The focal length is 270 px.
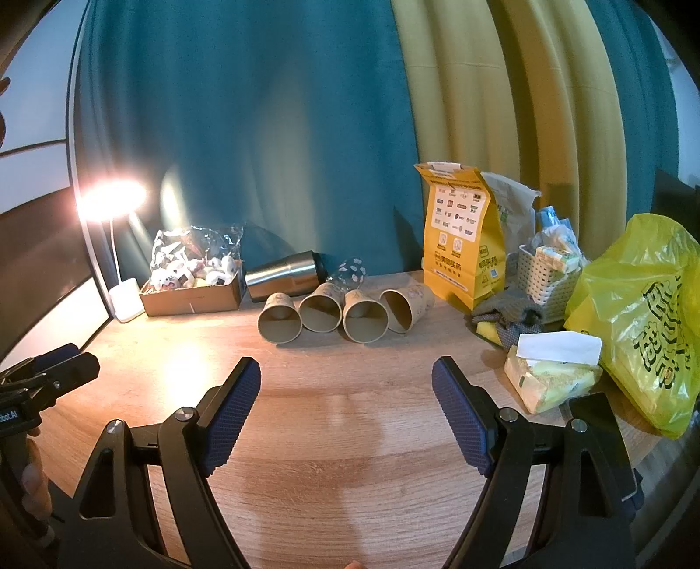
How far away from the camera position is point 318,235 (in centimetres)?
60.5

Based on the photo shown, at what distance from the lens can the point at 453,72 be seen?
1.345 feet

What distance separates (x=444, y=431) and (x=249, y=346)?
0.337 metres

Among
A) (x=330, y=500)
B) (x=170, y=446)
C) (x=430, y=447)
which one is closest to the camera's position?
(x=170, y=446)

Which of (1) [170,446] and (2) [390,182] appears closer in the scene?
(1) [170,446]

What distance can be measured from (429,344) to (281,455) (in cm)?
27.4

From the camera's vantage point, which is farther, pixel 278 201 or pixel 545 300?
pixel 278 201

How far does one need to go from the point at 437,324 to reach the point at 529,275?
0.626 ft

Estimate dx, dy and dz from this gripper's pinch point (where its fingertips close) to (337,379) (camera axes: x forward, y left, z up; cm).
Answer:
(23.3, 1.7, -9.3)

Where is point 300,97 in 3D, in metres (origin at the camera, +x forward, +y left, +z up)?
(0.453, 0.099, 0.388)

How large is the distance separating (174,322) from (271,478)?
17.19 inches

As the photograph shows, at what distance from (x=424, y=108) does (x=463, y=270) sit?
0.365 meters

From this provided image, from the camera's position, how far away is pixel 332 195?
0.564 m

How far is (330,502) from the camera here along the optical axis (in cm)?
20.4

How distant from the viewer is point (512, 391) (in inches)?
11.49

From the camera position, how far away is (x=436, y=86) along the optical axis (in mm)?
448

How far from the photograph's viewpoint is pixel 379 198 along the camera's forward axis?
576 millimetres

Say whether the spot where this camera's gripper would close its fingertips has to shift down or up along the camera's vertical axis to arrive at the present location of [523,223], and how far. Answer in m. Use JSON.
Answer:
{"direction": "up", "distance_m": 0.150}

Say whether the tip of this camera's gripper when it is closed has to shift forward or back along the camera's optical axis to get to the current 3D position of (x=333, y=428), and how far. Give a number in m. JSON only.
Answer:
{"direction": "forward", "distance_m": 0.160}

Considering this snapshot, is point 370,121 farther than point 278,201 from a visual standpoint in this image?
No

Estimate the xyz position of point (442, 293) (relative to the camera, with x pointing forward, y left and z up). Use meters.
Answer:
(0.517, -0.186, -0.014)

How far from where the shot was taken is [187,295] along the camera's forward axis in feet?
1.694

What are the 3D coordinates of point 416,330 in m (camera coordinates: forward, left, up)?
(0.444, -0.115, -0.075)

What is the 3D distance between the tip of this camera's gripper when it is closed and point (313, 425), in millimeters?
216

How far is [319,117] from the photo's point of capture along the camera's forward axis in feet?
1.572

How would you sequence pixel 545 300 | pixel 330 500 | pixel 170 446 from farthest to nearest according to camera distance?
pixel 545 300 → pixel 330 500 → pixel 170 446

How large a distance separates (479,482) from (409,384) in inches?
6.50
